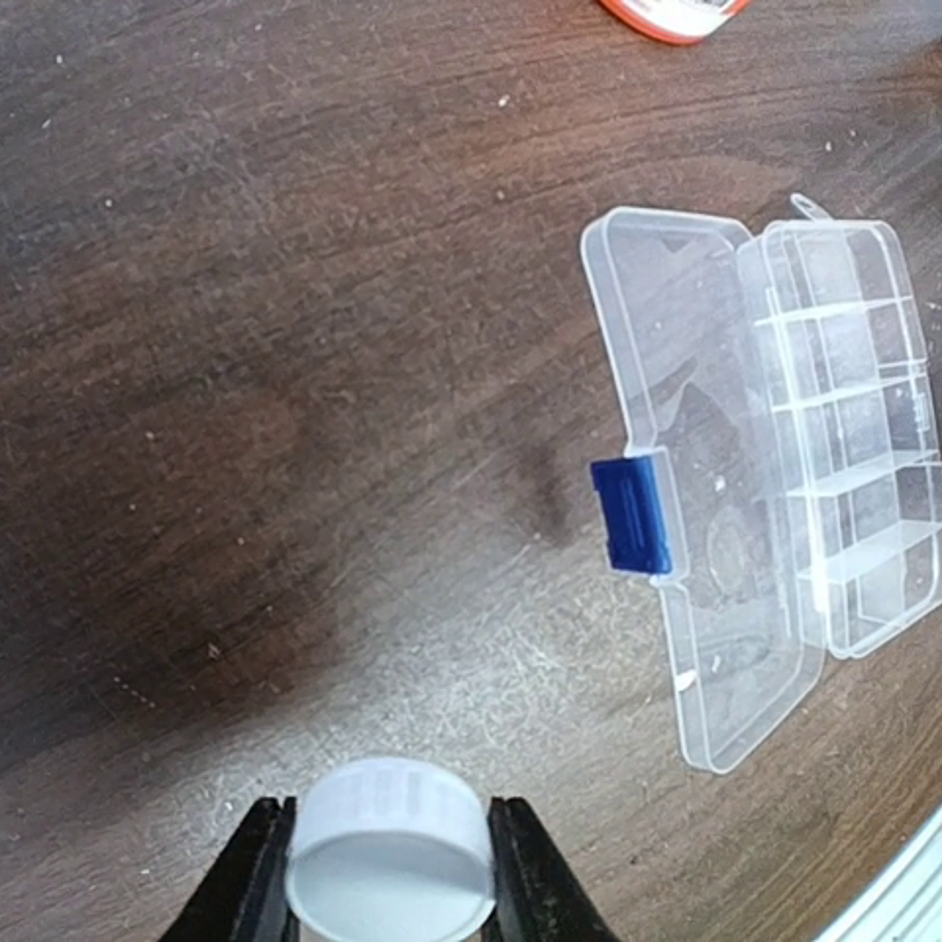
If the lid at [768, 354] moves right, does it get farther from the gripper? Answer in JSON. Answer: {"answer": true}
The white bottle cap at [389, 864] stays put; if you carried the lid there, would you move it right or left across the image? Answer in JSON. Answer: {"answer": "left"}
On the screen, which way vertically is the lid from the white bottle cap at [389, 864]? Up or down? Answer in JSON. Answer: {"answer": "up"}
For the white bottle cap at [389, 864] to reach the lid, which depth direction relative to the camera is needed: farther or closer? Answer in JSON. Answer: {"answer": "farther"}
